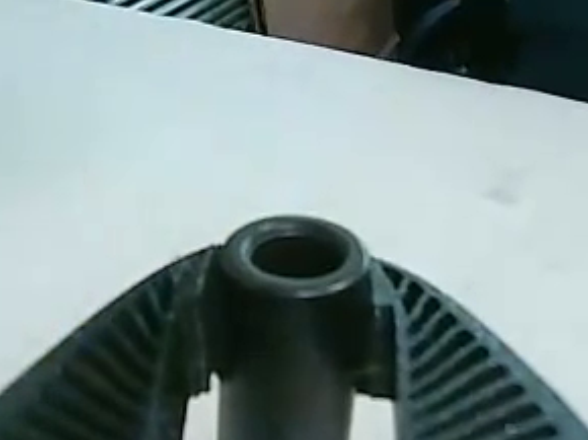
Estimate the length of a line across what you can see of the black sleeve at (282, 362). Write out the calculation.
True size ≈ 2.2 cm
Endpoints: (215, 360), (369, 365)
Apparent size = √((369 - 215)² + (365 - 360)²) = 154 px
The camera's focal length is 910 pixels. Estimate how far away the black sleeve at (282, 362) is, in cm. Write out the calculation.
Depth = focal length · true size / apparent size = 910 · 2.2 / 154 = 13.0 cm
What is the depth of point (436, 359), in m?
0.109
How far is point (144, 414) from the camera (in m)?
0.097
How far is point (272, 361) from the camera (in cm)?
12.4
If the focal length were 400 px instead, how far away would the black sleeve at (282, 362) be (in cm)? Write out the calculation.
Depth = focal length · true size / apparent size = 400 · 2.2 / 154 = 5.7 cm
